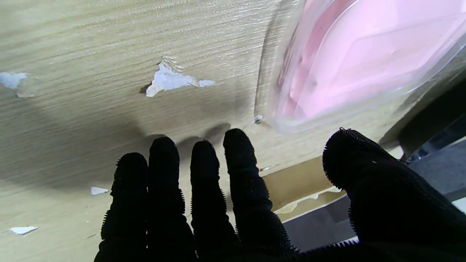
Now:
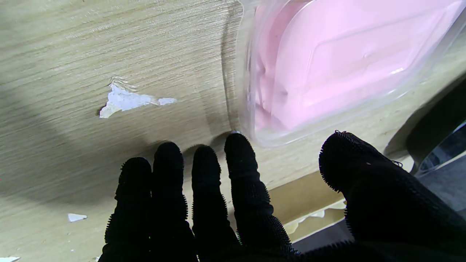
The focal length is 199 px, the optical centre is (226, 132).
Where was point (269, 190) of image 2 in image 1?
[274, 172]
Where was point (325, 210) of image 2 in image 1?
[321, 193]
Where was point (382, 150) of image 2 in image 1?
[378, 141]
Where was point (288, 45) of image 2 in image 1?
[327, 36]
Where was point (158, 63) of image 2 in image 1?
[208, 45]
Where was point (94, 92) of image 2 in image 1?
[142, 70]
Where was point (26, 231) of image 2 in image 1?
[48, 203]
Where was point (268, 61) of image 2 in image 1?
[306, 51]
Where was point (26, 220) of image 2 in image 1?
[50, 192]
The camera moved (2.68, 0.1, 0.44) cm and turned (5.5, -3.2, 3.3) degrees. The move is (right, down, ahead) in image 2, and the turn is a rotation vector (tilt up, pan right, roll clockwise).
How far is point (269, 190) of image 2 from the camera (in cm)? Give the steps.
Same point in image 1: (274, 172)
Lens distortion: small
With the camera's turn undone = (274, 172) rotated by (-5.5, 3.2, -3.3) degrees = (290, 190)
Disparity in x = 290 - 269 = 21 px
Pixels from centre = 290 - 226 = 64 px
Depth = (focal length · move right - pixels from centre · move ahead) / disparity = (199 · 2.68 - 64 · 0.44) / 21 = (533.32 - 28.16) / 21 = 505.16 / 21 = 24.1 cm
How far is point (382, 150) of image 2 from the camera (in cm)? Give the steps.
Same point in image 1: (378, 141)
Lens distortion: small
With the camera's turn undone = (378, 141) rotated by (-5.5, 3.2, -3.3) degrees = (398, 152)
Disparity in x = 398 - 382 = 16 px
Pixels from centre = 398 - 226 = 172 px
Depth = (focal length · move right - pixels from centre · move ahead) / disparity = (199 · 2.68 - 172 · 0.44) / 16 = (533.32 - 75.68) / 16 = 457.64 / 16 = 28.6 cm
